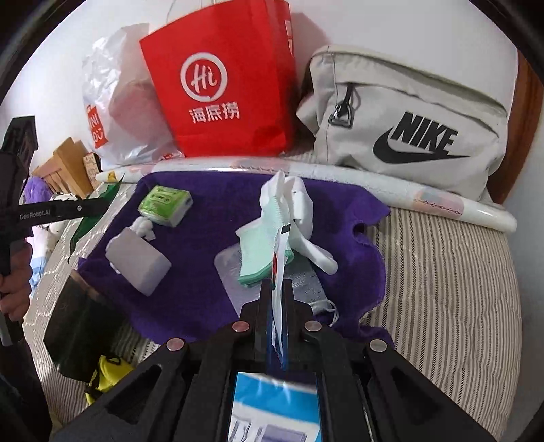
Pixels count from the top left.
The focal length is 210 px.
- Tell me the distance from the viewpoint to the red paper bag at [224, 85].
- 24.4 centimeters
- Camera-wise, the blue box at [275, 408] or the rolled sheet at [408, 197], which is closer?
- the blue box
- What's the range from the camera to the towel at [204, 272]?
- 21.4 centimeters
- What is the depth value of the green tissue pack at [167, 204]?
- 25.4 centimeters
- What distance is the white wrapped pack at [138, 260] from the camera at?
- 19.3 centimeters
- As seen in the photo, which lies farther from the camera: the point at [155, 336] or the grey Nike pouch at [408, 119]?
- the grey Nike pouch at [408, 119]
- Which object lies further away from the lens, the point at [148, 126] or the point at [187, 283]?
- the point at [148, 126]
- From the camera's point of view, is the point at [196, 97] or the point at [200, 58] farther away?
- the point at [196, 97]
